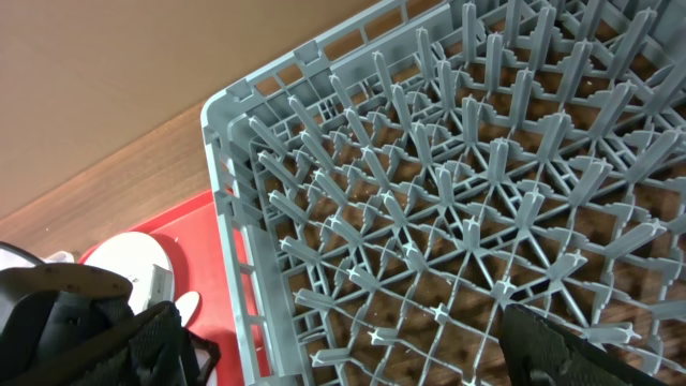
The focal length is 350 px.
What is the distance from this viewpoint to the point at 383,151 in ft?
1.364

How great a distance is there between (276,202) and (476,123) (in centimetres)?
21.6

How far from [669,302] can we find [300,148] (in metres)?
0.401

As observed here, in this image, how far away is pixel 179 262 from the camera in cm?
46.9

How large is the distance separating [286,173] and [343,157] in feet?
0.251

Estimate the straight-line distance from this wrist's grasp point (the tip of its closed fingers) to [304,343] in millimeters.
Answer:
301

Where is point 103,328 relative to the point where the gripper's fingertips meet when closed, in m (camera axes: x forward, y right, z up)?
(0.111, -0.141, -0.047)

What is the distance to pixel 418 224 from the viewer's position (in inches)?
14.58

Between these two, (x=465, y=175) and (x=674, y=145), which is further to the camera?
(x=465, y=175)

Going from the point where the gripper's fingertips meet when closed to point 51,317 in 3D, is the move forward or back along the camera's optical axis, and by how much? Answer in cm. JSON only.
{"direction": "forward", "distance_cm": 9.4}

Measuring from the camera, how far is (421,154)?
0.365 meters

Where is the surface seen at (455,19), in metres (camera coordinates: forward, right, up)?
(0.421, 0.141, 0.210)

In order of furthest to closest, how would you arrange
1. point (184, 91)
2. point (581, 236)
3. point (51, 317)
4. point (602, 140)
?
1. point (184, 91)
2. point (602, 140)
3. point (581, 236)
4. point (51, 317)

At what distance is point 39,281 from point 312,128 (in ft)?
0.993

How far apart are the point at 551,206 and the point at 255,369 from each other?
31.1 centimetres

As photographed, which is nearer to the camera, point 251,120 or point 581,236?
point 581,236

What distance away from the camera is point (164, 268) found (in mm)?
453

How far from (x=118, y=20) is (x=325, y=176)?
0.355 meters

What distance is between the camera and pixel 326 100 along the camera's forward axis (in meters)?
0.468

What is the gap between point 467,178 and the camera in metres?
0.371

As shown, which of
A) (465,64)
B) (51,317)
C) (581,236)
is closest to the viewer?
(51,317)

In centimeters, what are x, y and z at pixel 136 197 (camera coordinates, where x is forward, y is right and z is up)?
(55.4, -32.5, -0.9)

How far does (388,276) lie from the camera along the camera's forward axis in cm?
36.5

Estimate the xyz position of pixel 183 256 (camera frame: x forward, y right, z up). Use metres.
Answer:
(0.470, -0.211, -0.088)

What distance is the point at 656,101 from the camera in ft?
1.085

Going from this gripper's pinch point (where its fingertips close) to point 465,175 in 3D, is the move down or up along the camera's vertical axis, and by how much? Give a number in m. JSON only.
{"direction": "up", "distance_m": 0.053}

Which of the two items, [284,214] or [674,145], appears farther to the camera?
[284,214]
